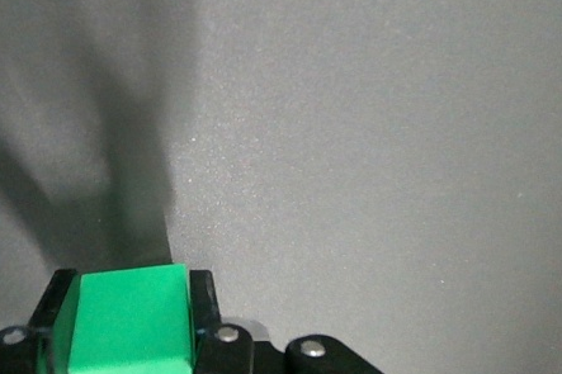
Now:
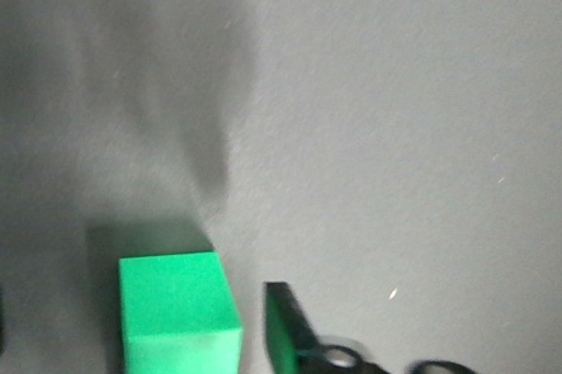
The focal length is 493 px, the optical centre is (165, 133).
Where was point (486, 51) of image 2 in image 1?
[414, 187]
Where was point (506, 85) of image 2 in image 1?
[435, 211]
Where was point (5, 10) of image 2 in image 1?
[8, 182]
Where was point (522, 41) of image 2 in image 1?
[445, 178]
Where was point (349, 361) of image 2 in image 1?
on the gripper
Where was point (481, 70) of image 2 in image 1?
[411, 201]
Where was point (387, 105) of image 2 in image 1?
[331, 231]
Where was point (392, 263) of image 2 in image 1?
hidden
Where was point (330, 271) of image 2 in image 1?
hidden
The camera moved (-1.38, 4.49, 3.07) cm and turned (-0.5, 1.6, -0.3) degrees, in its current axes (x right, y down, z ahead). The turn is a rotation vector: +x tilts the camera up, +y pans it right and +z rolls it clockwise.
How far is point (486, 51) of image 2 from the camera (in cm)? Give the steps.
Match in image 1: (414, 187)
Lens distortion: small
Without the rotation = (414, 187) rotated by (0.5, -1.6, 0.3) degrees = (396, 183)
Disparity in y = 183 - 51 = 132 px
Pixels from centre = 183 - 133 = 50 px
Depth = (focal length * move down - pixels from centre * move ahead) / disparity = (493 * 4.49 - 50 * 3.07) / 132 = (2213.57 - 153.5) / 132 = 2060.07 / 132 = 15.6 cm
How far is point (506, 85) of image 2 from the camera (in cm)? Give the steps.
Match in image 1: (435, 211)
Lens distortion: small
Without the rotation = (435, 211) rotated by (0.5, -1.6, 0.3) degrees = (417, 207)
Disparity in y = 207 - 85 = 122 px
Pixels from centre = 207 - 133 = 74 px
Depth = (focal length * move down - pixels from centre * move ahead) / disparity = (493 * 4.49 - 74 * 3.07) / 122 = (2213.57 - 227.18) / 122 = 1986.39 / 122 = 16.3 cm
